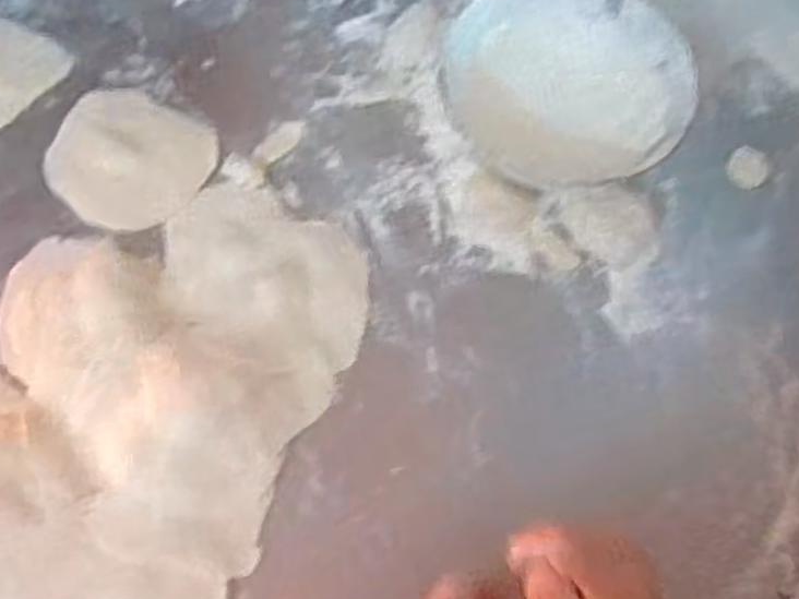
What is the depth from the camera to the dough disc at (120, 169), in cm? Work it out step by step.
Edge pixels: (43, 158), (220, 158)
Physical size parallel to the image plane ≈ 12.4 cm
Size in pixels = 220 - 43 = 177 px
Focal length ≈ 870 px
Depth = focal length × physical size / size in pixels = 870 × 12.4 / 177 = 60.9 cm
